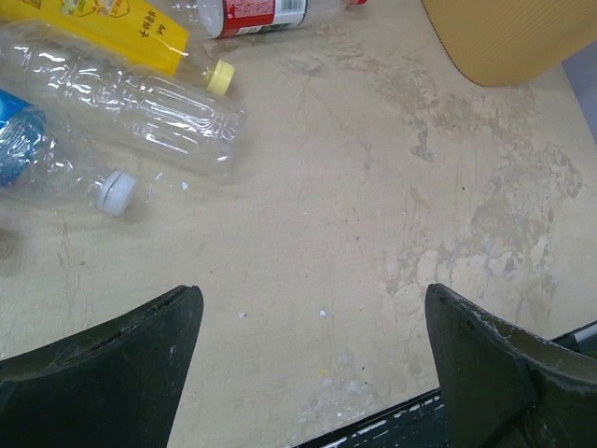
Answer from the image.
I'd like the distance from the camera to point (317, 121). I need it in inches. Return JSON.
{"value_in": 16.6}
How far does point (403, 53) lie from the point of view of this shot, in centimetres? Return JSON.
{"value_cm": 50.1}
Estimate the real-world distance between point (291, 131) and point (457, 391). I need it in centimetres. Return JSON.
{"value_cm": 33.6}
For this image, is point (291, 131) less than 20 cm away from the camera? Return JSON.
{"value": false}
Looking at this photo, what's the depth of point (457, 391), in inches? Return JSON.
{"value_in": 4.2}
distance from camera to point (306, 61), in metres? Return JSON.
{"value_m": 0.443}
